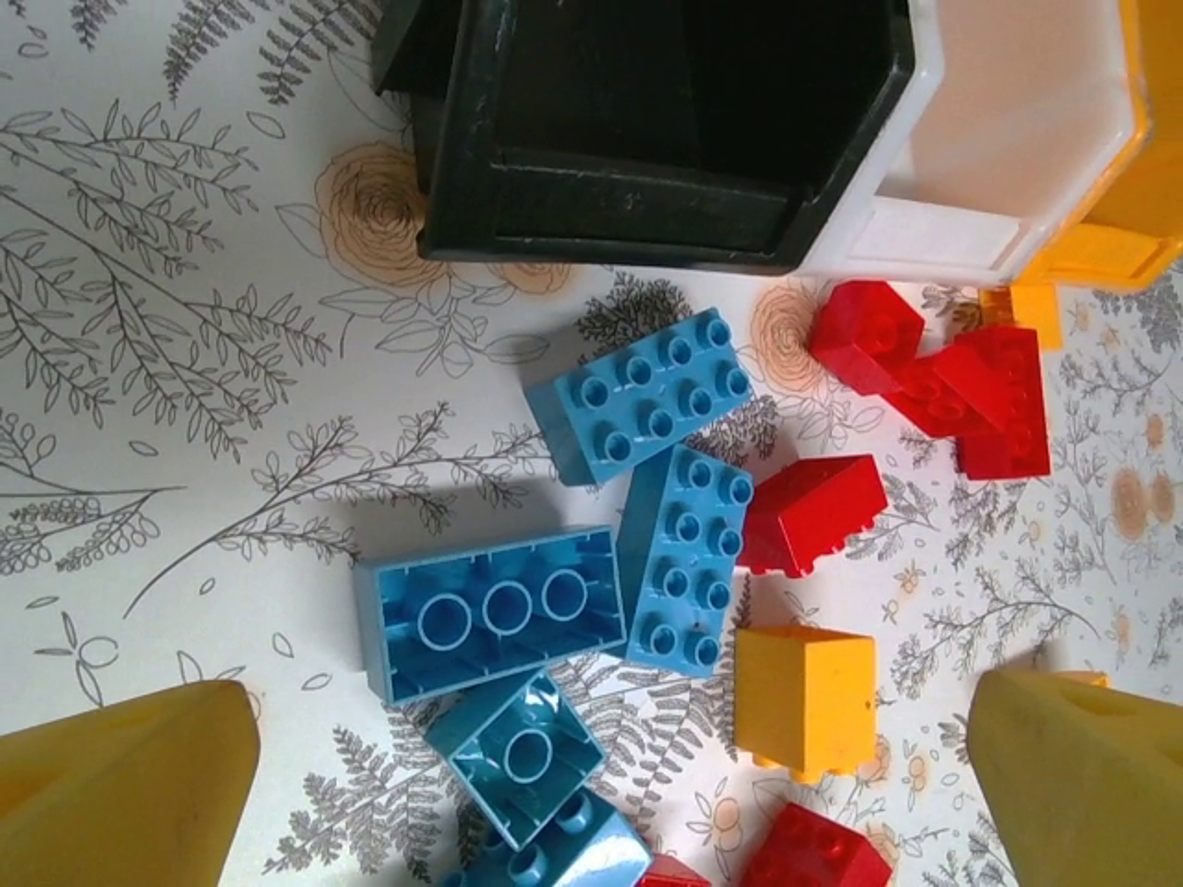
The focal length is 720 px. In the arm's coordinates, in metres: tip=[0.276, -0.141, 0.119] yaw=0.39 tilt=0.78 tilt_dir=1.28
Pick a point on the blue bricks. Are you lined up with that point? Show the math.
Blue bricks: at (488, 610)
Spot straight below the gripper: (410, 635)
Offset right in the picture ≈ 0.020 m
Offset up in the picture ≈ 0.005 m
Picture right, in the arm's axes = (cos(yaw), sin(yaw)) = (cos(0.39), sin(0.39)) = (0.925, 0.380)
Picture up, in the arm's axes = (-sin(yaw), cos(yaw)) = (-0.380, 0.925)
Move = offset right × picture right + offset up × picture up = 0.020 × (0.925, 0.380) + 0.005 × (-0.380, 0.925) = (0.017, 0.012) m
Goal = tip + move = (0.276, -0.141) + (0.017, 0.012) = (0.293, -0.129) m
Length of the move = √(0.017² + 0.012²) = 0.021 m
Lined up (within 0.02 m)? 0.021 ≥ 0.02, so no
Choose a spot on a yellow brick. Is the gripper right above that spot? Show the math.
Yellow brick: at (806, 699)
Spot straight below the gripper: (410, 635)
Offset right in the picture ≈ 0.115 m
Offset up in the picture ≈ -0.026 m
Picture right, in the arm's axes = (cos(yaw), sin(yaw)) = (cos(0.39), sin(0.39)) = (0.925, 0.380)
Picture up, in the arm's axes = (-sin(yaw), cos(yaw)) = (-0.380, 0.925)
Move = offset right × picture right + offset up × picture up = 0.115 × (0.925, 0.380) + (-0.026) × (-0.380, 0.925) = (0.116, 0.020) m
Goal = tip + move = (0.276, -0.141) + (0.116, 0.020) = (0.392, -0.121) m
Length of the move = √(0.116² + 0.020²) = 0.118 m
Lined up (within 0.02 m)? 0.118 ≥ 0.02, so no
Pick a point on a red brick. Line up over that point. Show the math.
Red brick: at (814, 518)
Spot straight below the gripper: (410, 635)
Offset right in the picture ≈ 0.119 m
Offset up in the picture ≈ 0.028 m
Picture right, in the arm's axes = (cos(yaw), sin(yaw)) = (cos(0.39), sin(0.39)) = (0.925, 0.380)
Picture up, in the arm's axes = (-sin(yaw), cos(yaw)) = (-0.380, 0.925)
Move = offset right × picture right + offset up × picture up = 0.119 × (0.925, 0.380) + 0.028 × (-0.380, 0.925) = (0.099, 0.071) m
Goal = tip + move = (0.276, -0.141) + (0.099, 0.071) = (0.375, -0.070) m
Length of the move = √(0.099² + 0.071²) = 0.122 m
Already lined up (within 0.02 m)? 0.122 ≥ 0.02, so no
